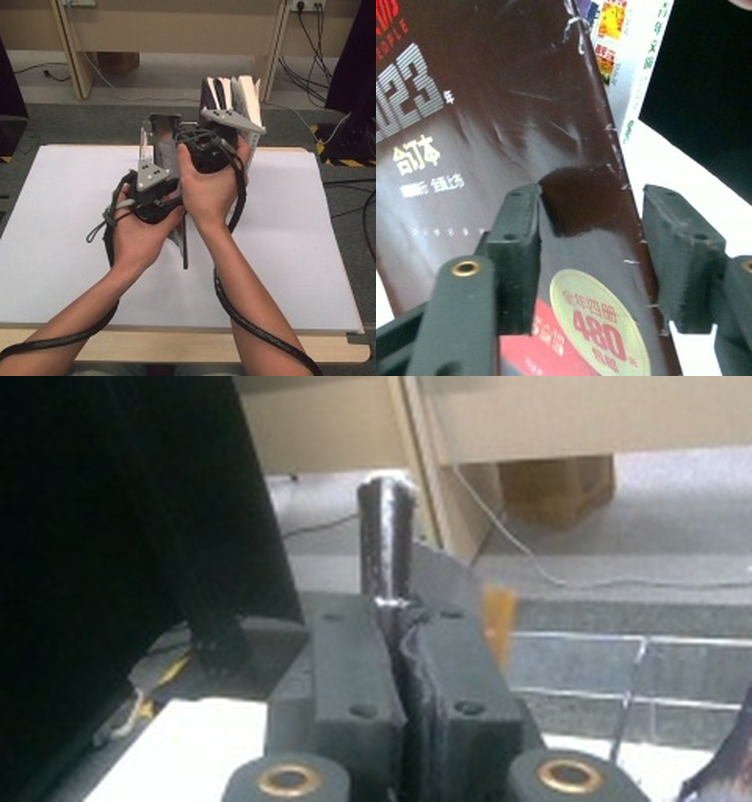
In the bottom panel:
**Along the viewing direction, how far away is the spot at (x=424, y=651)? (in meters)**
0.09m.

**how far the thin dark sheet located at (x=383, y=543) from the spot at (x=421, y=474)
(in meters)**
1.69m.

**Estimate how far from the lens the thin dark sheet located at (x=383, y=543) is. (in meters)**
0.12m.

